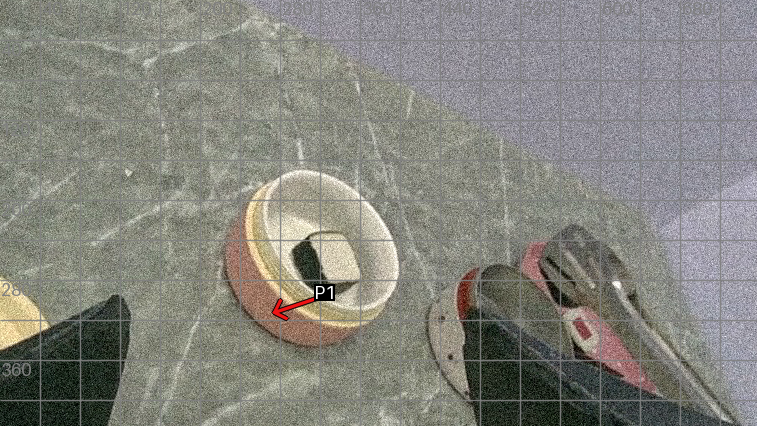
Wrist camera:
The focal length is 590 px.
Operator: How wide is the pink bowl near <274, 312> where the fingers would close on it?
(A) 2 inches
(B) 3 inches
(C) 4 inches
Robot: C
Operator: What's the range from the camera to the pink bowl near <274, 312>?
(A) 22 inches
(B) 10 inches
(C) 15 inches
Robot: C
